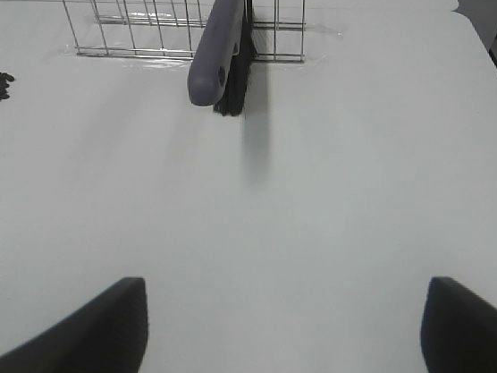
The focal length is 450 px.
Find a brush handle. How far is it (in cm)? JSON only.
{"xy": [219, 44], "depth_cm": 38.2}
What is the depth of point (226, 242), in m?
0.405
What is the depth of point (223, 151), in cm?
48.2
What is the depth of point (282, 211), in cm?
43.1
